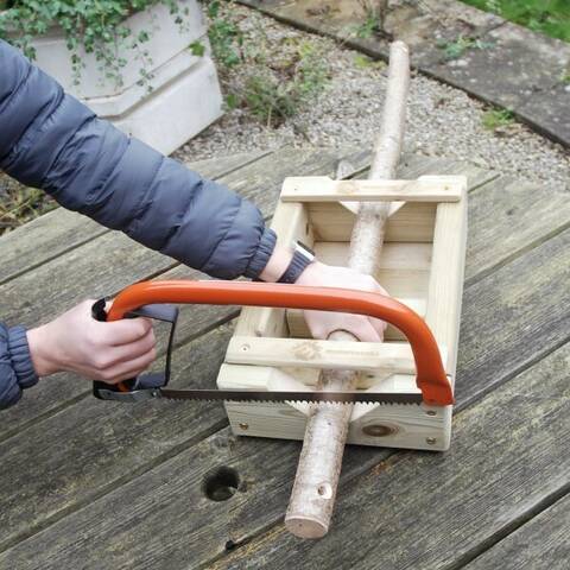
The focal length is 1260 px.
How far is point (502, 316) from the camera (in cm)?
164.5
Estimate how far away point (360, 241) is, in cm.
166.9
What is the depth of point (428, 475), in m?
1.48
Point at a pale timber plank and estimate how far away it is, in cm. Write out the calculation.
Position in the image: (321, 353)
Edges: (228, 348), (413, 362)
Apparent size = √((413 − 228)² + (362 − 348)²) = 186 px
Actual size ≈ 21.6 cm
Distance from the camera = focal length × actual size / apparent size = 1260 × 21.6 / 186 = 146.3 cm
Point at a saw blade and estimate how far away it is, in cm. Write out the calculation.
Position in the image: (293, 396)
Edges: (153, 393), (422, 398)
Apparent size = √((422 − 153)² + (398 − 393)²) = 269 px
Actual size ≈ 31.1 cm
Distance from the camera = focal length × actual size / apparent size = 1260 × 31.1 / 269 = 145.7 cm
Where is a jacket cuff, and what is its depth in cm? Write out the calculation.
Position in the image: (21, 358)
Edges: (14, 327), (29, 387)
Apparent size = √((29 − 14)² + (387 − 327)²) = 62 px
Actual size ≈ 7.5 cm
Distance from the camera = focal length × actual size / apparent size = 1260 × 7.5 / 62 = 152.4 cm
